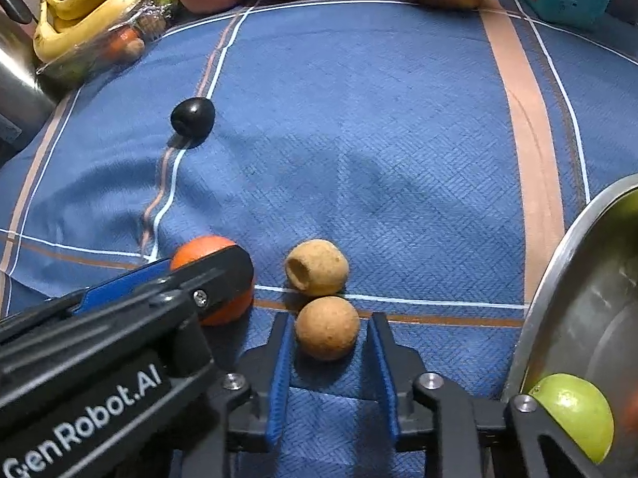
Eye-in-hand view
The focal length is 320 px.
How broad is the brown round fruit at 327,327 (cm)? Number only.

2.5

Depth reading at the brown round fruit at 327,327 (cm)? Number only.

11.9

